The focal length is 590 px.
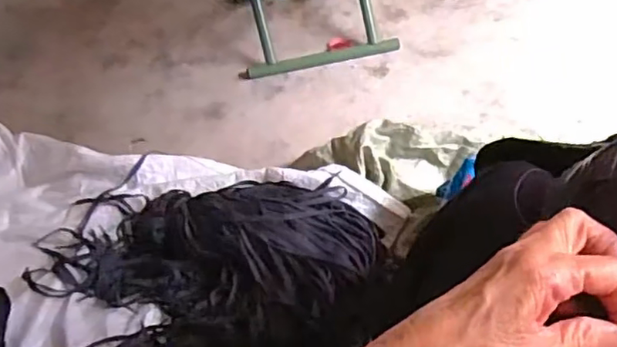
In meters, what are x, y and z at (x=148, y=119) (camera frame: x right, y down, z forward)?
(-0.286, -0.101, 1.211)

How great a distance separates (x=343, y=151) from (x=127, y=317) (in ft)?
1.261

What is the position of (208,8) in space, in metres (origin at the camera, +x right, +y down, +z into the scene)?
(-0.202, -0.360, 1.377)

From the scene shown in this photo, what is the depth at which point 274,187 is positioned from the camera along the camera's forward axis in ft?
3.141

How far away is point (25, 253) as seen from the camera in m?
1.034

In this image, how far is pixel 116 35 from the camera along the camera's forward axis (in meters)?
1.403

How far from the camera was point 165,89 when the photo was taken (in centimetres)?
125.2

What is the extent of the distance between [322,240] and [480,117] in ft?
1.422

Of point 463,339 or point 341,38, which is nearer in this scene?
point 463,339

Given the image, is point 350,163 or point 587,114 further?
point 587,114

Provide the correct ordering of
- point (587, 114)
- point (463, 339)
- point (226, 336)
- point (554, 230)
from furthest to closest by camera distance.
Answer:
point (587, 114), point (226, 336), point (554, 230), point (463, 339)

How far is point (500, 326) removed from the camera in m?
0.242

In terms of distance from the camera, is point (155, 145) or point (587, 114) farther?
point (155, 145)

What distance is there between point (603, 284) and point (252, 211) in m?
0.664

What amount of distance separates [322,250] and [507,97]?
0.516 metres

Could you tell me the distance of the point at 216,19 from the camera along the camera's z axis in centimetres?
135.2

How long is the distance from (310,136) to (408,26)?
36.1cm

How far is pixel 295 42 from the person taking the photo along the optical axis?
1.251 metres

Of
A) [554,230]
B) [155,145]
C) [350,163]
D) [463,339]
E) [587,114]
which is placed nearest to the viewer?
[463,339]

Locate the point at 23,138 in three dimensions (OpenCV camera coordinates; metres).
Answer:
(-0.474, -0.059, 1.156)

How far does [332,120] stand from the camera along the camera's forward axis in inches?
44.33

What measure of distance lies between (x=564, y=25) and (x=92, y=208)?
0.985 m

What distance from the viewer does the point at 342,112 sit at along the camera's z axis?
1.136m
